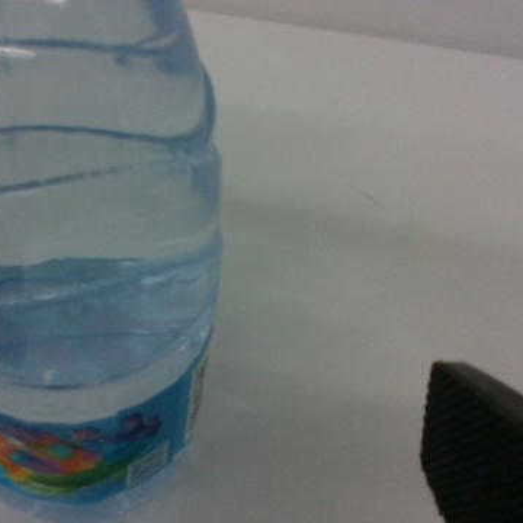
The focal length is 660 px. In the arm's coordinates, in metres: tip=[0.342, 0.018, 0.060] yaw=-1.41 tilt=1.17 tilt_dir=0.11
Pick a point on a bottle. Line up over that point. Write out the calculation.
Bottle: pixel (61, 247)
Spot straight below the gripper: below the image
Error right in the image ≈ -0.041 m
Error up in the image ≈ 0.114 m
Image right, in the arm's axes = (cos(yaw), sin(yaw)) = (cos(-1.41), sin(-1.41)) = (0.160, -0.987)
Image up, in the arm's axes = (-sin(yaw), cos(yaw)) = (0.987, 0.160)
Move = error right × image right + error up × image up = -0.041 × (0.160, -0.987) + 0.114 × (0.987, 0.160) = (0.106, 0.059) m
Goal = tip + move = (0.342, 0.018) + (0.106, 0.059) = (0.448, 0.077) m
Length of the move = √(0.106² + 0.059²) = 0.121 m
Lined up before moving (within 0.02 m)? 0.121 ≥ 0.02, so no
